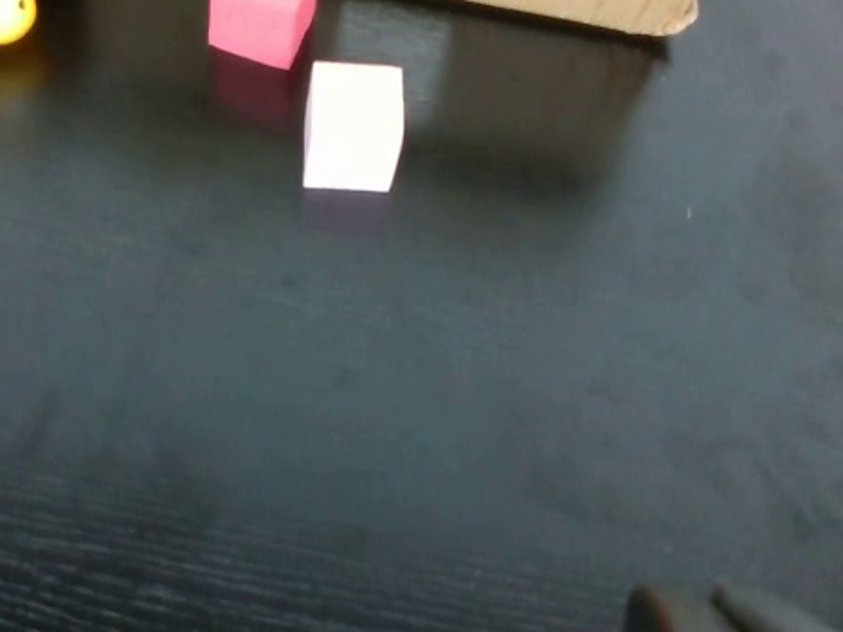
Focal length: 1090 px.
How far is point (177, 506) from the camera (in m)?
0.388
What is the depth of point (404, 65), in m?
0.498
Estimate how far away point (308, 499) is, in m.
0.394
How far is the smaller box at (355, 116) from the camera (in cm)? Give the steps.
Actual size ≈ 5.0 cm
Endpoints: (351, 190), (358, 64)
Size in the image = √((358 − 351)² + (190 − 64)²) = 126 px
Distance from the camera = focal length × actual size / size in the image = 1090 × 5.0 / 126 = 43.3 cm
